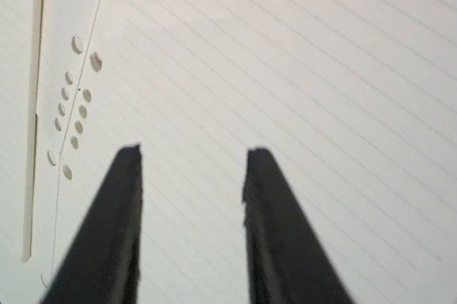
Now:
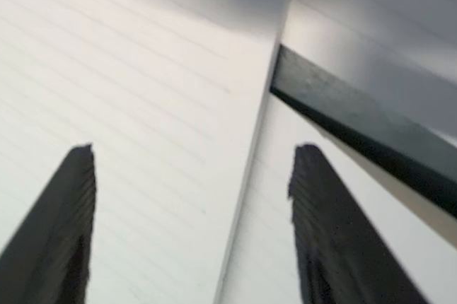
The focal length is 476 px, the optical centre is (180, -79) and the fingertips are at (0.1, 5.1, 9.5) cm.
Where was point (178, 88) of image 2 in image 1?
[383, 237]
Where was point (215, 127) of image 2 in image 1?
[416, 283]
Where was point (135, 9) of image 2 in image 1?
[362, 162]
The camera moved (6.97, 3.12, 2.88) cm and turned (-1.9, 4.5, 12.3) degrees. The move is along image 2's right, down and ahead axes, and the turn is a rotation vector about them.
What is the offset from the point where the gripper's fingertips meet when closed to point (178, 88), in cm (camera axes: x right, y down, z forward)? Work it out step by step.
In image 1: (383, 237)
Lens distortion: small
Without the rotation = (383, 237) rotated by (1.9, -4.5, -12.3) degrees = (394, 161)
Disparity in x = 394 - 178 = 216 px
Pixels from centre = 394 - 180 = 214 px
Depth = (focal length * move right - pixels from centre * move ahead) / disparity = (476 * 6.97 - 214 * 2.88) / 216 = (3317.72 - 616.32) / 216 = 2701.4 / 216 = 12.5 cm
Right of the camera: about 0.0 cm
Down from the camera: about 4.1 cm
Offset = (right, down, depth) - fingertips = (0.0, 4.1, 12.5) - (0.1, 5.1, 9.5) = (-0.1, -1.0, 3.0) cm
Would the fingertips close on that exact spot? no
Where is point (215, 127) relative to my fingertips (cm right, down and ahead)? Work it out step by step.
In image 1: (416, 283)
Lens distortion: small
Without the rotation = (416, 283) rotated by (1.9, -4.5, -12.3) degrees = (431, 195)
Disparity in x = 431 - 215 = 216 px
Pixels from centre = 431 - 180 = 251 px
Depth = (focal length * move right - pixels from centre * move ahead) / disparity = (476 * 6.97 - 251 * 2.88) / 216 = (3317.72 - 722.88) / 216 = 2594.84 / 216 = 12.0 cm
Right of the camera: about 0.9 cm
Down from the camera: about 4.9 cm
Offset = (right, down, depth) - fingertips = (0.9, 4.9, 12.0) - (0.1, 5.1, 9.5) = (0.8, -0.2, 2.5) cm
Would the fingertips close on that exact spot? no
